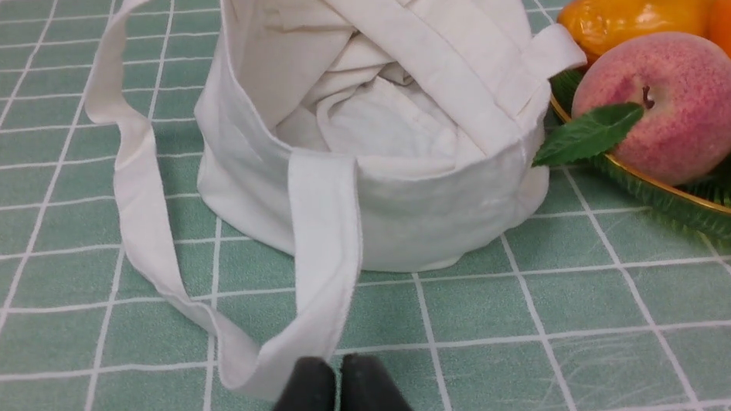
### Work out how far the point at <441, 324> is from the camera's viewpoint.
approx. 307 millimeters

### Which is at a greater distance from the camera, the point at <258, 24> or the point at <600, 256>?
the point at <258, 24>

### So how far away from us is the point at <280, 98> in this picture?
approx. 406 millimeters

### Tell me the distance from the viewpoint to the point at <364, 365>.
approx. 109 millimeters

### Is the point at <59, 0> at a shallower depth than the point at <625, 66>? Return a boolean.
false

### Between the point at <441, 324> and the point at <280, 98>, how far is it?
approx. 172 millimeters

